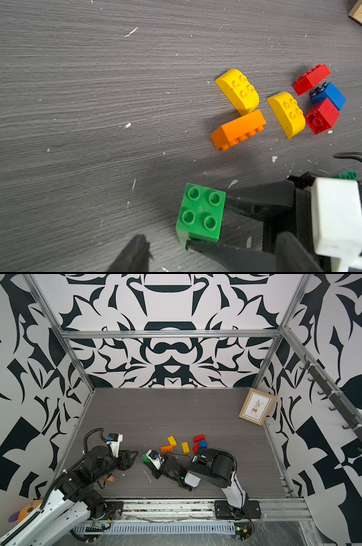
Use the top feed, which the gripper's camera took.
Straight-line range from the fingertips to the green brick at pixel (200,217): 3.2 inches.
